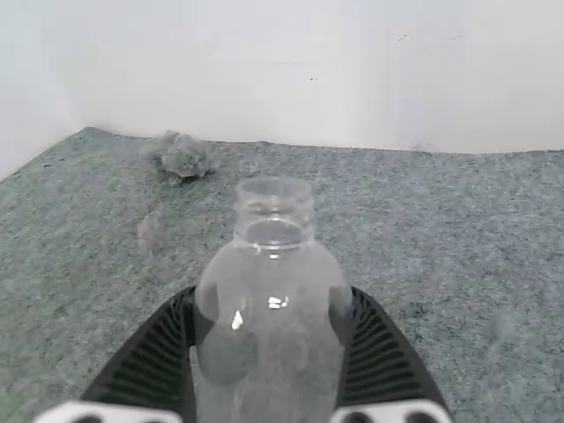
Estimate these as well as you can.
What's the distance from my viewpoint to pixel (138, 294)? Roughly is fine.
~28 centimetres

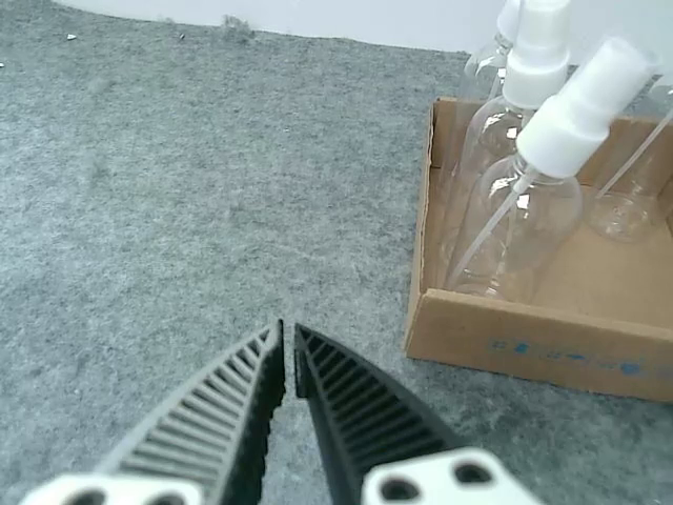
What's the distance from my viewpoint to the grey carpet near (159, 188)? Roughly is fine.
~35 centimetres

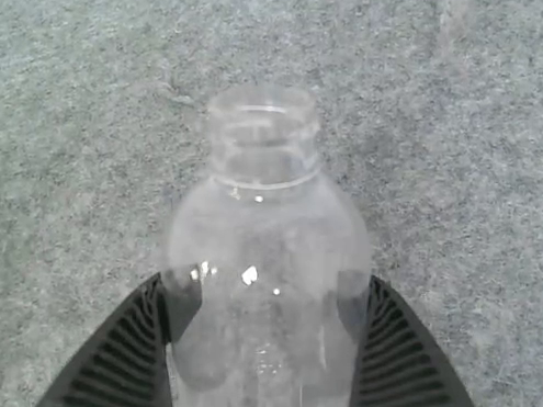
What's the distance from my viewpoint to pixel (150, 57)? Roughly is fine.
~32 centimetres

